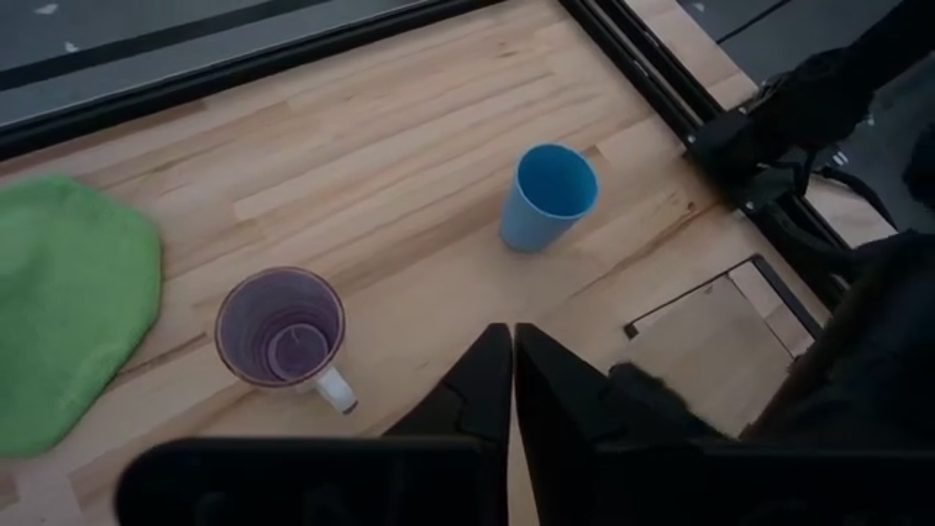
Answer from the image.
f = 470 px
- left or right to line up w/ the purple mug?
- left
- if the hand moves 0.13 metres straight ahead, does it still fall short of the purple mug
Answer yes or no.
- yes
